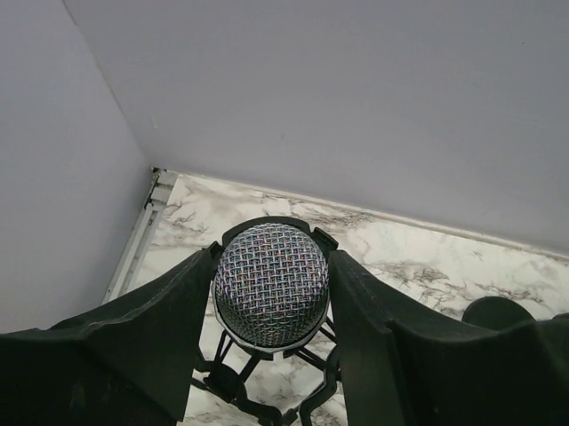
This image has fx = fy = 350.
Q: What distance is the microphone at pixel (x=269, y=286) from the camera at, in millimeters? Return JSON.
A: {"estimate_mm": 125}
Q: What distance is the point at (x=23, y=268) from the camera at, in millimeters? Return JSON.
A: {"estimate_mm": 335}
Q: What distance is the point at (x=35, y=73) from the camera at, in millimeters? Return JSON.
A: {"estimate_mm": 303}
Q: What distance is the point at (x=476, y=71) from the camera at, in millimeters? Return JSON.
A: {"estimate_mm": 306}
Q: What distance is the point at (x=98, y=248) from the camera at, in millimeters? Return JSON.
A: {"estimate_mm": 458}
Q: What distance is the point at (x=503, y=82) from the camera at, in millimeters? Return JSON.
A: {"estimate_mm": 311}
